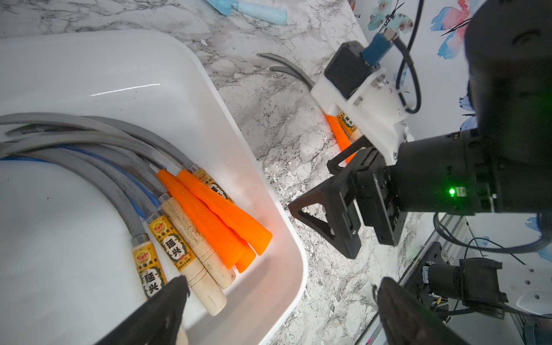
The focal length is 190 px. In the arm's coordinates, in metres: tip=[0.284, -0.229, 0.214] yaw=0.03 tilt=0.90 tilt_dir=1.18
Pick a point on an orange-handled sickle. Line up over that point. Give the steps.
Orange-handled sickle: at (225, 242)
Where the gripper would land: (214, 261)
Error right in the picture ≈ 0.009 m
Error up in the picture ≈ 0.021 m
Picture right, in the arm's axes = (cos(yaw), sin(yaw)) = (cos(0.03), sin(0.03)) = (1.000, 0.030)
Picture up, in the arm's axes = (-sin(yaw), cos(yaw)) = (-0.030, 1.000)
Move = error right × picture right + error up × picture up = 0.009 × (1.000, 0.030) + 0.021 × (-0.030, 1.000) = (0.008, 0.021) m
Goal = tip + move = (0.284, -0.229) + (0.008, 0.021) = (0.292, -0.208) m
Distance to move = √(0.008² + 0.021²) = 0.022 m
Already lined up (within 0.02 m)? 0.022 ≥ 0.02, so no
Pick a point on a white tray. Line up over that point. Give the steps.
White tray: at (72, 288)
Where the gripper would land: (214, 261)
Error right in the picture ≈ -0.137 m
Error up in the picture ≈ -0.021 m
Picture right, in the arm's axes = (cos(yaw), sin(yaw)) = (cos(0.03), sin(0.03)) = (1.000, 0.030)
Picture up, in the arm's axes = (-sin(yaw), cos(yaw)) = (-0.030, 1.000)
Move = error right × picture right + error up × picture up = -0.137 × (1.000, 0.030) + (-0.021) × (-0.030, 1.000) = (-0.136, -0.025) m
Goal = tip + move = (0.284, -0.229) + (-0.136, -0.025) = (0.148, -0.254) m
Distance to move = √((-0.136)² + (-0.025)²) = 0.138 m
Already lined up (within 0.02 m)? 0.138 ≥ 0.02, so no
